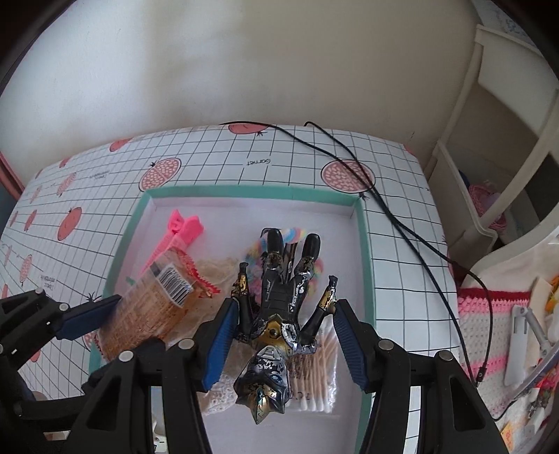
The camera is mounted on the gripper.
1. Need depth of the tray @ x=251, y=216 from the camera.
8.1 inches
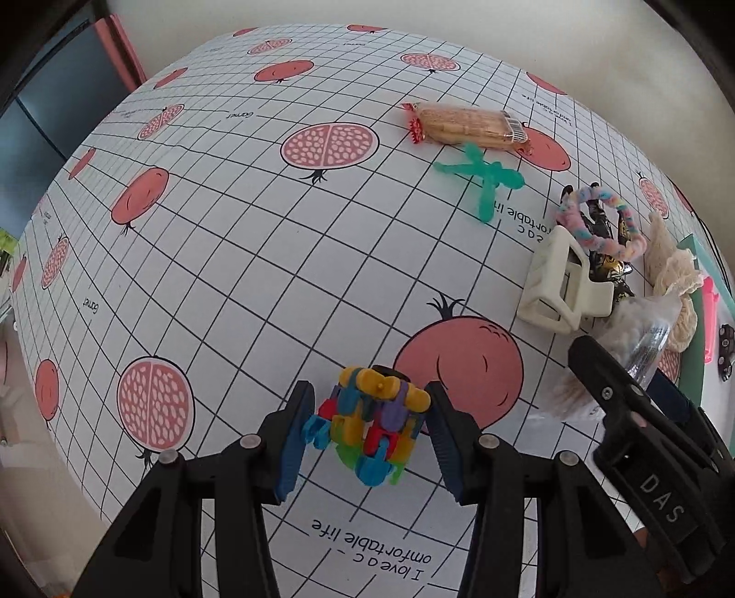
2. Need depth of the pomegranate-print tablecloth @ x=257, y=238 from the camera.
5.8 inches
